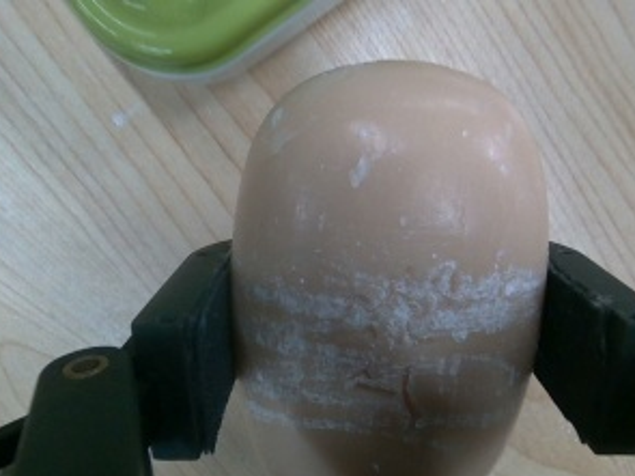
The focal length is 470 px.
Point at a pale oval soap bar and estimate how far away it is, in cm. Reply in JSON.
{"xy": [390, 244], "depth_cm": 6.7}
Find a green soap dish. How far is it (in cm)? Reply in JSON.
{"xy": [199, 39], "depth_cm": 9.2}
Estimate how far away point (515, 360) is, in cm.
7.6
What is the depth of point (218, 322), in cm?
7.4
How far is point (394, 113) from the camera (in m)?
0.067
